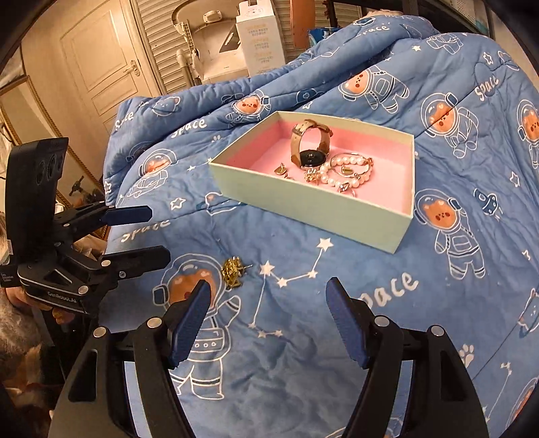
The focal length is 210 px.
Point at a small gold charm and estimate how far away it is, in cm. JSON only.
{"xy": [232, 268], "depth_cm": 17.1}
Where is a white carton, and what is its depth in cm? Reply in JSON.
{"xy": [266, 60], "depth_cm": 45.0}
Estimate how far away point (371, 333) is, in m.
0.068
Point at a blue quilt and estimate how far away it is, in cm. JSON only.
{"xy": [268, 367], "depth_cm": 11.9}
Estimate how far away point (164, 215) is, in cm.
23.0
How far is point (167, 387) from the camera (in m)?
0.042
